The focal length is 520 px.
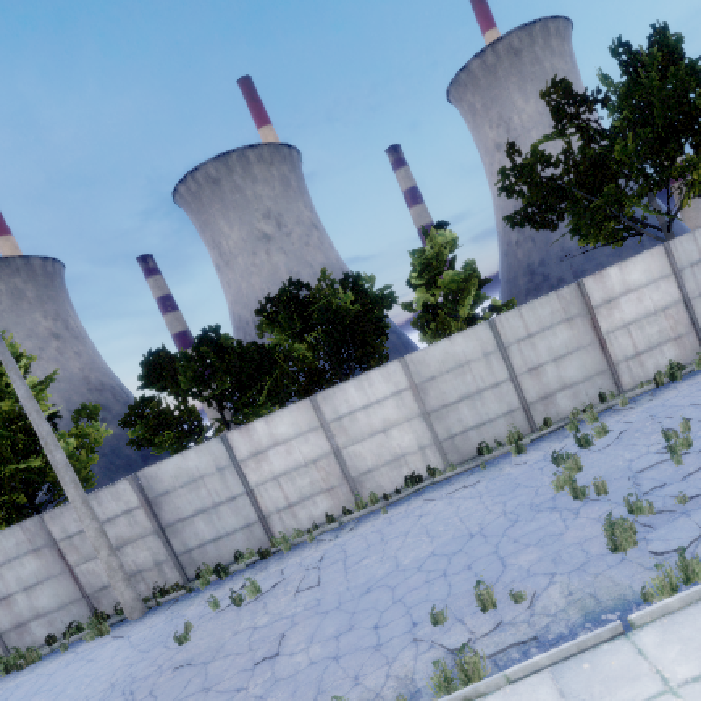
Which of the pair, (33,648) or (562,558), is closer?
(562,558)

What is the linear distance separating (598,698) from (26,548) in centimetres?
1689

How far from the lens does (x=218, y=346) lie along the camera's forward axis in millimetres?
18822

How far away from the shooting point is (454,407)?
50.1 ft

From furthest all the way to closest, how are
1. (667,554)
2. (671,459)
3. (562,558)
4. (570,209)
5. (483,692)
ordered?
(570,209) > (671,459) > (562,558) > (667,554) > (483,692)

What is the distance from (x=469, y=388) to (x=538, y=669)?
10.1 meters

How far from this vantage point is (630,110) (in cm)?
1832

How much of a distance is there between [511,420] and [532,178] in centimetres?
950

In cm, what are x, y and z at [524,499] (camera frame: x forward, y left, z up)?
(1058, -378, -326)

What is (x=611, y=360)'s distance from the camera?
14.9m

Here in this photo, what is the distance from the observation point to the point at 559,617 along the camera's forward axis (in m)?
6.31

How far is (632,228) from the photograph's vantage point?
1932 cm

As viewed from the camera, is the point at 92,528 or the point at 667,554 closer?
the point at 667,554

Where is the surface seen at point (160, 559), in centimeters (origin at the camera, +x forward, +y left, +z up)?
(1596, 563, -640)

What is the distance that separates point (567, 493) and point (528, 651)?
4.59m

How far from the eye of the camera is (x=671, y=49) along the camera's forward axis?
16.9 m

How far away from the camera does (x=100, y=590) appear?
16110 millimetres

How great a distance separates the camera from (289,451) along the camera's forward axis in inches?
619

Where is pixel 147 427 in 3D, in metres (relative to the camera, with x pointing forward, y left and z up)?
(17.79, 6.53, -2.63)

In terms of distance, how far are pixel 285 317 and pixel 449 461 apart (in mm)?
8813

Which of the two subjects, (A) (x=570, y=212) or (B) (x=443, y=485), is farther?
(A) (x=570, y=212)

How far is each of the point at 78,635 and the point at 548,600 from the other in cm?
1438

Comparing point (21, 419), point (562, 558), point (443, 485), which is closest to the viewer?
point (562, 558)
